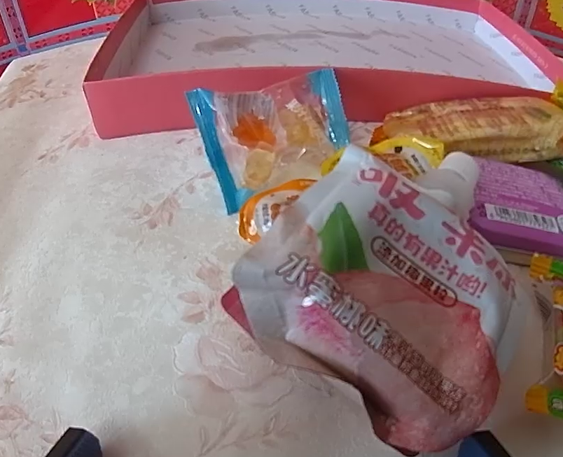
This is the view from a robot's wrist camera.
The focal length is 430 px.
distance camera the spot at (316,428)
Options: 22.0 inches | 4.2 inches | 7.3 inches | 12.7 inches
4.2 inches

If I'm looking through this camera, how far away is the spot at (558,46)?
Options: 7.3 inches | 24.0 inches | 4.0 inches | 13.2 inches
13.2 inches

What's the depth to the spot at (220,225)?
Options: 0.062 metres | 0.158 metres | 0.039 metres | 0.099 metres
0.158 metres

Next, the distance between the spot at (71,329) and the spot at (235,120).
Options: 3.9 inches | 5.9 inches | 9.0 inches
3.9 inches

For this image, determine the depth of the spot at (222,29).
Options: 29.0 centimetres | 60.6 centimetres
29.0 centimetres

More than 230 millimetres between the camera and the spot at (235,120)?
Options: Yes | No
No

